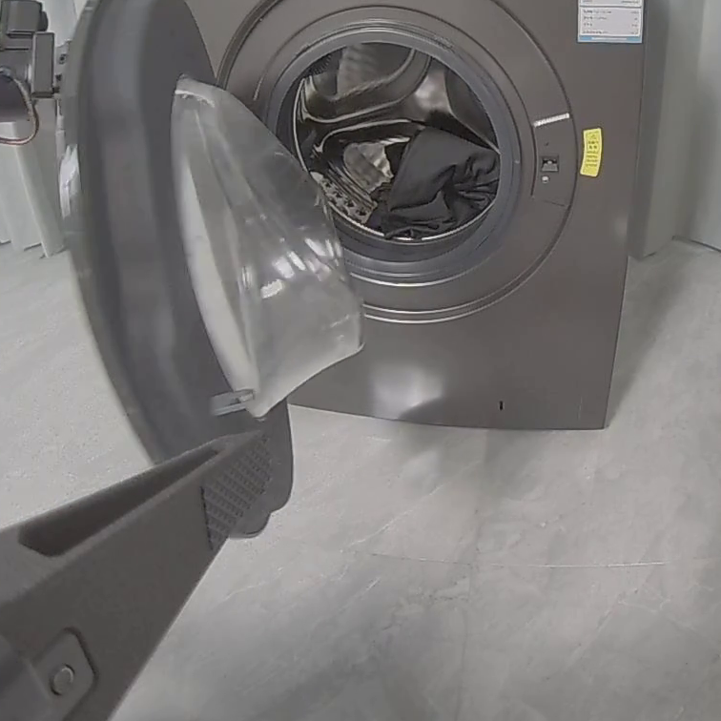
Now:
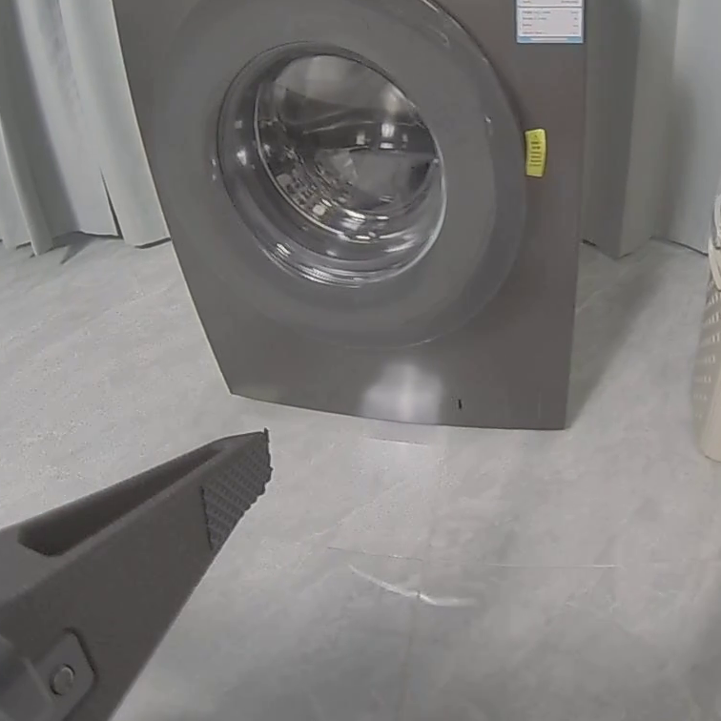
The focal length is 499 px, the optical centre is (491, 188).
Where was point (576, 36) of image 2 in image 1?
[636, 36]
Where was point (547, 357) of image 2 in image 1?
[592, 356]
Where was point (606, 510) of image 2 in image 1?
[649, 508]
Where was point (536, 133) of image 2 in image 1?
[592, 133]
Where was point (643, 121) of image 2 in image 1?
[669, 121]
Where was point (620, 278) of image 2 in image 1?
[645, 278]
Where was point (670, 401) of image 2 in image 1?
[704, 398]
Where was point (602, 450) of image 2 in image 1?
[641, 448]
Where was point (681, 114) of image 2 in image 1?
[705, 114]
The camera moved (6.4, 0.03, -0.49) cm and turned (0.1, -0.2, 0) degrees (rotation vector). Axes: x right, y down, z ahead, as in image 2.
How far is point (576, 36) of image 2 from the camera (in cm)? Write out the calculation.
Same point in image 1: (636, 36)
Lens distortion: too large to triangulate
Estimated depth: about 49.4 cm
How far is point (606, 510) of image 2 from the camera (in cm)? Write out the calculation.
Same point in image 1: (649, 508)
Lens distortion: too large to triangulate
Estimated depth: about 61.6 cm
